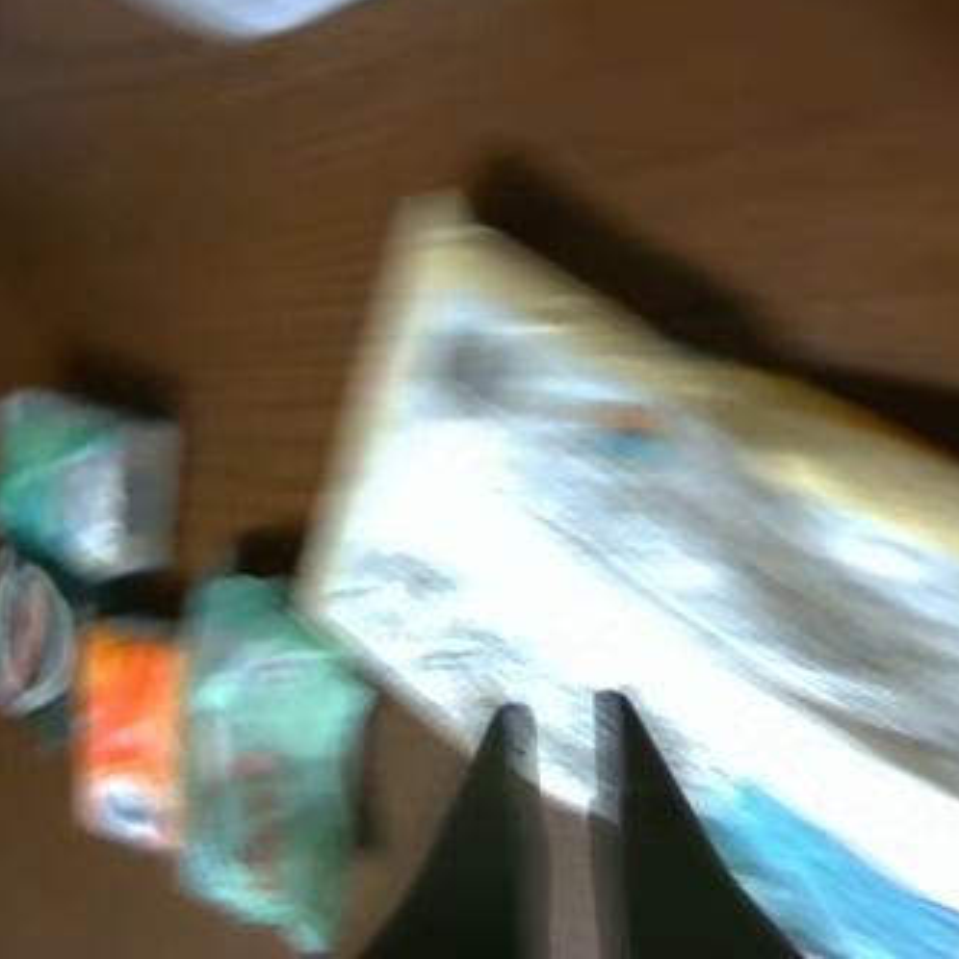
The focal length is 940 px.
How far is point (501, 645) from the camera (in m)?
0.223
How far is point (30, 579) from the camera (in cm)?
34.8
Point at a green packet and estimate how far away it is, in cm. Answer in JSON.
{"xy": [275, 712], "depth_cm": 28.1}
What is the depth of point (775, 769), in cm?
19.8
